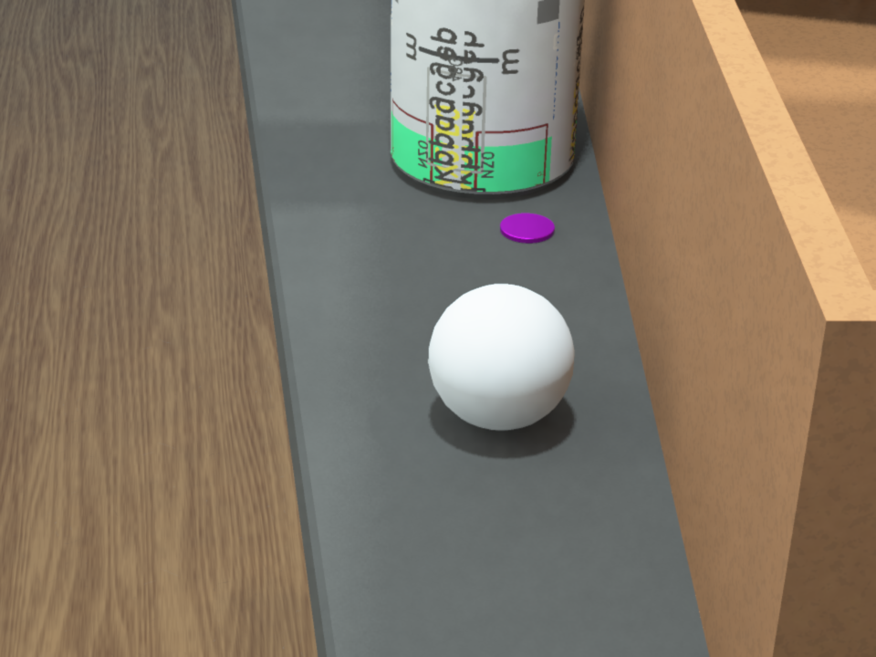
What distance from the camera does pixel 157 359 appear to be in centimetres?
218.6

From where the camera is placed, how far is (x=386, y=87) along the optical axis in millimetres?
668

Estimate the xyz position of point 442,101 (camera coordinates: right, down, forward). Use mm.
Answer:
(1, -76, 567)

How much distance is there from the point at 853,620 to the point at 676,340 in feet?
0.42

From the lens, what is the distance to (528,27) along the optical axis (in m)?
0.55

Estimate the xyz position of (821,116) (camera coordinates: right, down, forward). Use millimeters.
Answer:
(146, -81, 644)

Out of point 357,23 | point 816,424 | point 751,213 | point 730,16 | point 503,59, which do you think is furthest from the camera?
point 357,23

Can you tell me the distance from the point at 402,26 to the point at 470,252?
8.1 cm

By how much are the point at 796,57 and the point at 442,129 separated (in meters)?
0.20

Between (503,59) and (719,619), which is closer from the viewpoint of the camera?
(719,619)

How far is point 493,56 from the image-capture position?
55.4cm

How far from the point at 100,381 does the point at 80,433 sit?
11.5cm

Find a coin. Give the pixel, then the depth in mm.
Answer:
[526,228], 564 mm

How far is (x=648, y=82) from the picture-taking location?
488 millimetres

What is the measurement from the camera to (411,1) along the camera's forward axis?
55.8 centimetres

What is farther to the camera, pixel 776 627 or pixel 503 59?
pixel 503 59

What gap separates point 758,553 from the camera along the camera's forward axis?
33.8 cm

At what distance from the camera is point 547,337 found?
0.45 m
